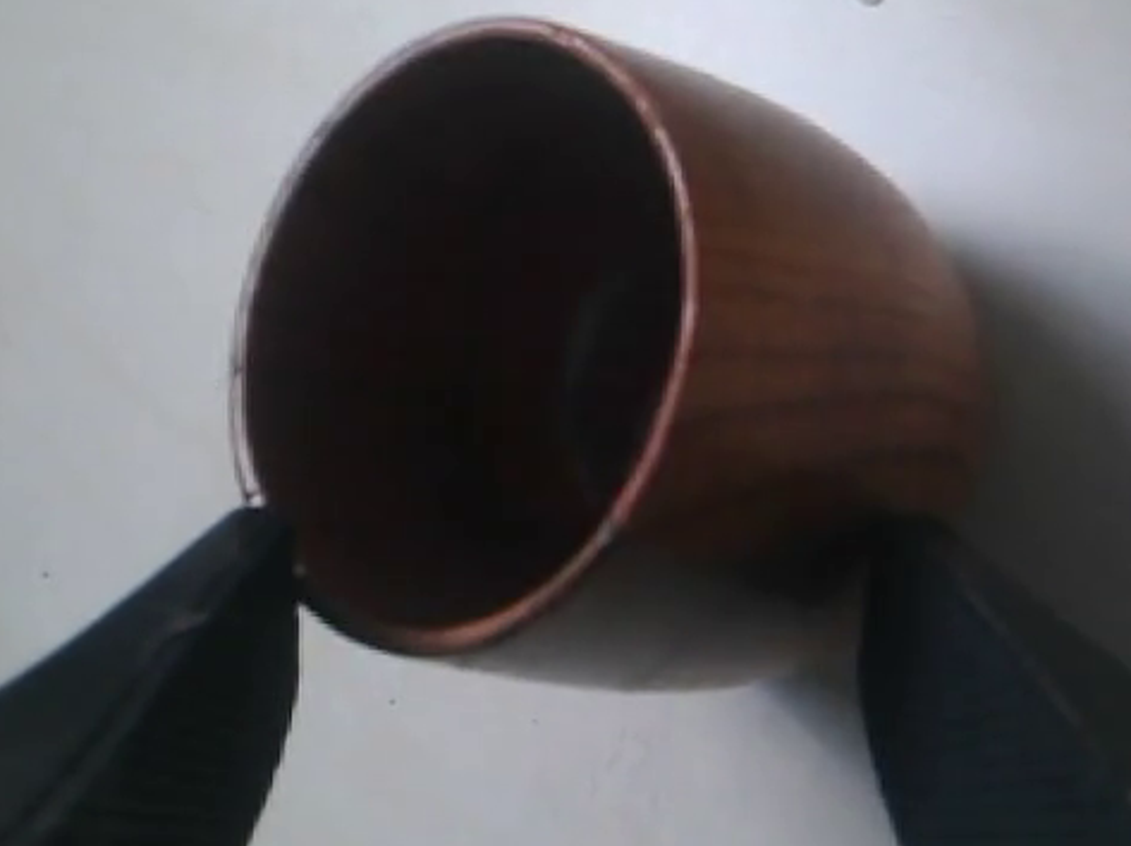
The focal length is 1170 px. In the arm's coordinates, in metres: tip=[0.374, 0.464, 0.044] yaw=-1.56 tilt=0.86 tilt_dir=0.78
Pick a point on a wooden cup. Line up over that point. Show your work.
Wooden cup: pixel (601, 347)
Going straight down, the gripper lands at: (588, 592)
Gap right in the picture ≈ -0.032 m
Gap up in the picture ≈ 0.034 m
Picture right, in the arm's axes = (cos(yaw), sin(yaw)) = (cos(-1.56), sin(-1.56)) = (0.011, -1.000)
Picture up, in the arm's axes = (-sin(yaw), cos(yaw)) = (1.000, 0.011)
Move = gap right * picture right + gap up * picture up = -0.032 * (0.011, -1.000) + 0.034 * (1.000, 0.011) = (0.034, 0.032) m
Goal = tip + move = (0.374, 0.464) + (0.034, 0.032) = (0.408, 0.496) m
Distance to move = sqrt(0.034^2 + 0.032^2) = 0.047 m
Lined up already (within 0.02 m)? 0.047 >= 0.02, so no
